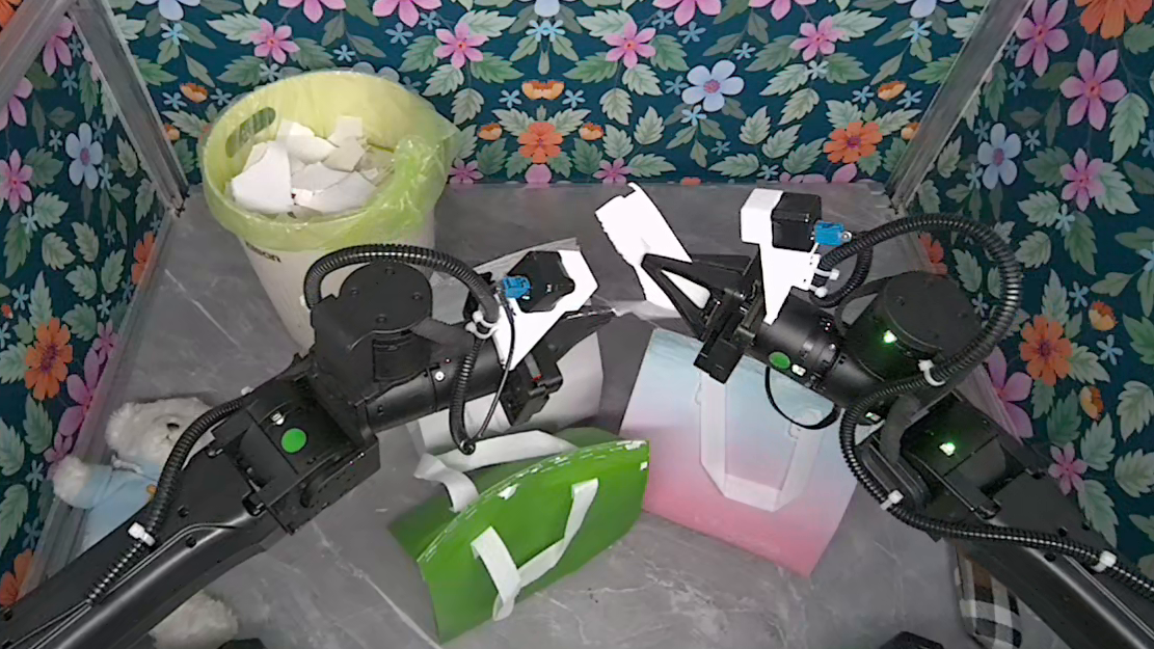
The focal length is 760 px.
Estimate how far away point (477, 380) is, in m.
0.521
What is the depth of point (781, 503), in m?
0.771
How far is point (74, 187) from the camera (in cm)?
101.5
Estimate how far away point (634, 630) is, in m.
0.815
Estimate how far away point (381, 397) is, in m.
0.504
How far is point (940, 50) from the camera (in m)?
1.075
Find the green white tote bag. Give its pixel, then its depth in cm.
(513, 518), 68.7 cm
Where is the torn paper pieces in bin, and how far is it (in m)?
(338, 171), 0.907 m
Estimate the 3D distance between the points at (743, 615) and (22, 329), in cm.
88.9
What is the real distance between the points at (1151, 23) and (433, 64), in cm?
83.4
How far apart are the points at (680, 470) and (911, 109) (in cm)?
71.8
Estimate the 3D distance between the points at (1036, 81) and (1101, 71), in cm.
10.9
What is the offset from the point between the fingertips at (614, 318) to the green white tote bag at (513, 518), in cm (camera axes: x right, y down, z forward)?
-7.6, 18.9, 10.2
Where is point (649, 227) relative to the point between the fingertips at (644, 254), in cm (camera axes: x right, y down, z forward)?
0.1, -2.1, -1.8
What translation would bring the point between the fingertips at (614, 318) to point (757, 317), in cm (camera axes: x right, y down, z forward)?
9.5, -0.4, -4.5
